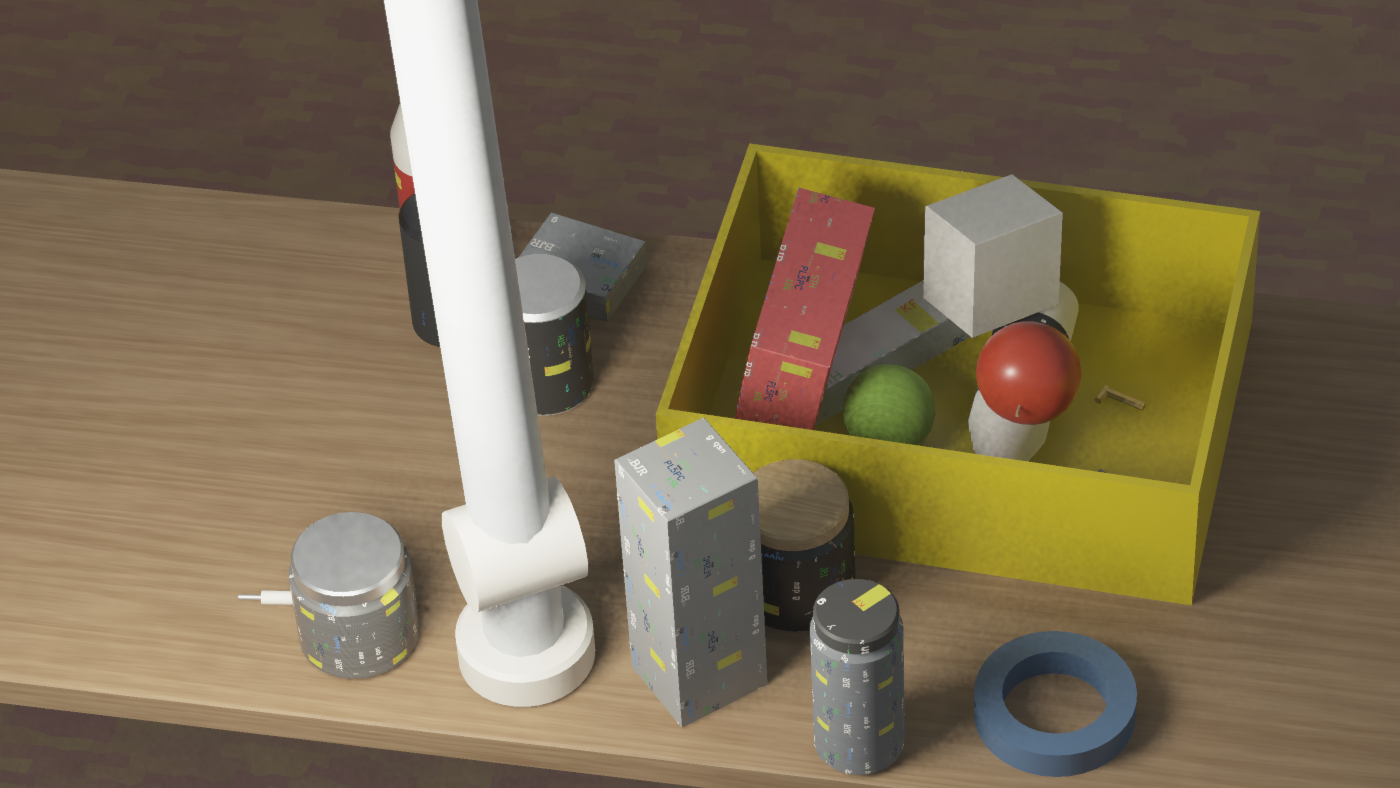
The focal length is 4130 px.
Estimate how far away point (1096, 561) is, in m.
3.023
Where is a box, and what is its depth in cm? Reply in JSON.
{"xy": [692, 571], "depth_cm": 286.4}
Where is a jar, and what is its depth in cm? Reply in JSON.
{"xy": [802, 539], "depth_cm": 295.8}
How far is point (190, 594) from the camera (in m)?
3.082
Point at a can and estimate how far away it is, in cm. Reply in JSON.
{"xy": [556, 331], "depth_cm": 312.9}
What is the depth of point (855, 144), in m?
4.636
